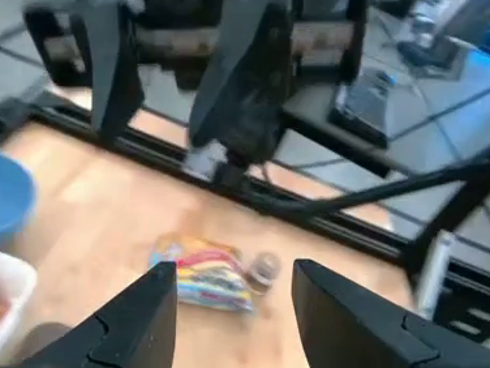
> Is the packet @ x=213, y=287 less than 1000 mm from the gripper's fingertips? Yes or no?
yes
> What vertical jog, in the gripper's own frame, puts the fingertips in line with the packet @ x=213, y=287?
230 mm down
